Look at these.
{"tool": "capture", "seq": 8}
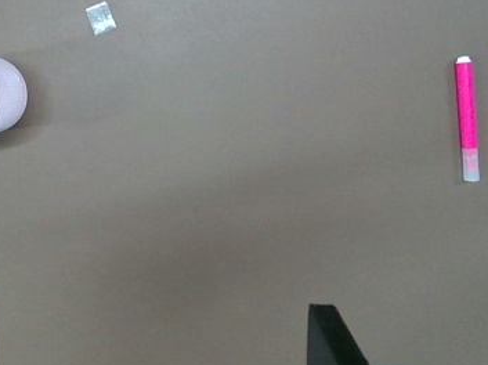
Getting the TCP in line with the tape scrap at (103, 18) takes 7.7 cm to the left and 12.7 cm up.
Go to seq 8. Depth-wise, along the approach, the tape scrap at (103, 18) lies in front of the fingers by 41.2 cm.
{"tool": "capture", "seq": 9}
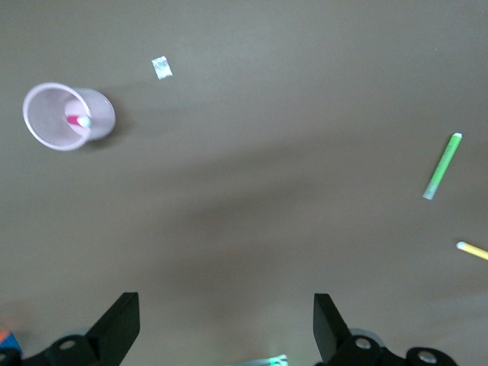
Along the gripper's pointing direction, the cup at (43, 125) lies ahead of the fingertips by 26.8 cm.
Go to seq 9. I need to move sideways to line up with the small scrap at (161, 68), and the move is 13.0 cm to the left.
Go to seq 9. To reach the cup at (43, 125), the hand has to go left.
